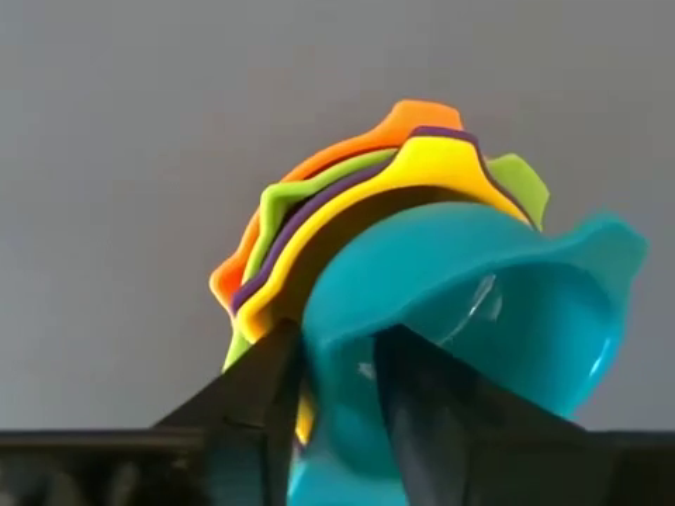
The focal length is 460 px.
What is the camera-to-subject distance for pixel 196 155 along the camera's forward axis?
14.1 cm

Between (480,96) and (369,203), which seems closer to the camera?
(369,203)

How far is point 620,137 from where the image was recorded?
0.17 m

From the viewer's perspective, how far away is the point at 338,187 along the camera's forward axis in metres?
0.10

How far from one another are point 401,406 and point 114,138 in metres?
0.11

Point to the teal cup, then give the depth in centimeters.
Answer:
[504, 309], 11.4 centimeters

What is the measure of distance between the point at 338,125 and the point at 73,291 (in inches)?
4.05

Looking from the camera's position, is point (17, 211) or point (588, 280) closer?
point (588, 280)

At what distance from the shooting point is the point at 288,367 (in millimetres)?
80

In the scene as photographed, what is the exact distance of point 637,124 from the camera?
6.78 inches

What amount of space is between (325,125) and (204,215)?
49 mm

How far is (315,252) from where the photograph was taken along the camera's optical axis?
0.325 feet

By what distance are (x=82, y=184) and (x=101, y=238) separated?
0.02 meters

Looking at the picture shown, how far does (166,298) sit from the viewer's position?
0.15m

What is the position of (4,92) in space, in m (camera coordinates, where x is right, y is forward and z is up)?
(-0.098, 0.126, 0.048)

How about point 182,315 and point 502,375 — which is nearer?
point 502,375

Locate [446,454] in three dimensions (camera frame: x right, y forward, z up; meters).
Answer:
(0.016, 0.067, -0.029)

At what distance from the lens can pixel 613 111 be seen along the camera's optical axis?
16.9cm
